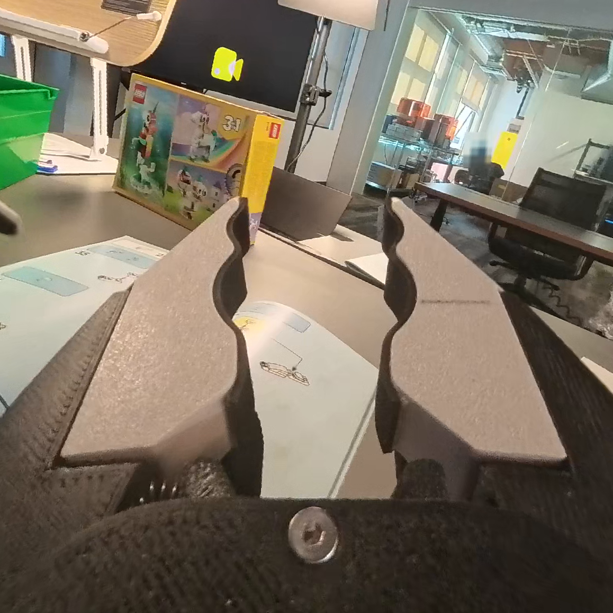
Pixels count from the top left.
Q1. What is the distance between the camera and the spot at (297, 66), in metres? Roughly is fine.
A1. 2.15 m

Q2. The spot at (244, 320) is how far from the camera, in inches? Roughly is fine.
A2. 11 in

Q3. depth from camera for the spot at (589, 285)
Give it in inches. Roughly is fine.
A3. 171 in

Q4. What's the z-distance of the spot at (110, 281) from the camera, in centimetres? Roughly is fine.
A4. 28 cm

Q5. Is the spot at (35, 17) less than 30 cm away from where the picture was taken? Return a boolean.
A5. false

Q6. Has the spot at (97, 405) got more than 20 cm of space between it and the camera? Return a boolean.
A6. false

